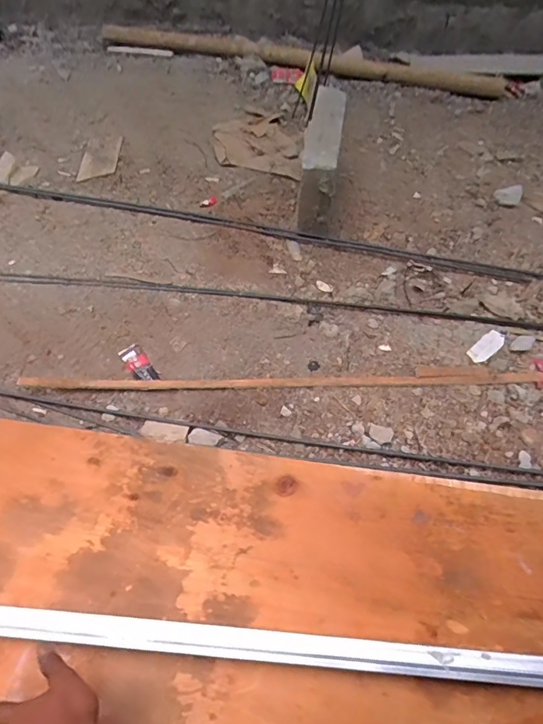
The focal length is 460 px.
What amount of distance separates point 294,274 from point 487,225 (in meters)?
0.499

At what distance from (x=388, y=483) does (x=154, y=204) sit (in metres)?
0.968

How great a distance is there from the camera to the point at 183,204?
1234mm

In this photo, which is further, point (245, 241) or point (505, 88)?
point (505, 88)

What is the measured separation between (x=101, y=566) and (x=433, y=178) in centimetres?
120.7

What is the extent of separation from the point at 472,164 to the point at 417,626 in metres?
1.180

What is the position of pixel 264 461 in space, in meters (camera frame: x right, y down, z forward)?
(-0.011, 0.151, 0.690)

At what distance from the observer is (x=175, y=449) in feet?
2.319

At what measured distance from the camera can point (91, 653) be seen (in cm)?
54.0

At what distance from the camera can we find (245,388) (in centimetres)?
91.3

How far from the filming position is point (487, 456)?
829mm

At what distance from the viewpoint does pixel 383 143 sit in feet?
4.535

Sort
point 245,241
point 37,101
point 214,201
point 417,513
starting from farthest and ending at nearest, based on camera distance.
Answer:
point 37,101 → point 214,201 → point 245,241 → point 417,513

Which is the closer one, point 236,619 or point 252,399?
point 236,619

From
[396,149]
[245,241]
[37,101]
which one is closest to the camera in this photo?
[245,241]

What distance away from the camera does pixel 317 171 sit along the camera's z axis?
0.984 m

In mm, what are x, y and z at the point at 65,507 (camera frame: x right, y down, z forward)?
(-294, 209, 654)

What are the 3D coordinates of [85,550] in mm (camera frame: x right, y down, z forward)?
(-254, 258, 619)

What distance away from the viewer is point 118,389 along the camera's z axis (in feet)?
2.990

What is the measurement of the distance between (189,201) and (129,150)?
31.8cm

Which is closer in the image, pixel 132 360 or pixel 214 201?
pixel 132 360

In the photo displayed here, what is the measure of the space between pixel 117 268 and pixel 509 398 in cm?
89.5

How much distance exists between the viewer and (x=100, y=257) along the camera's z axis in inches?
43.83
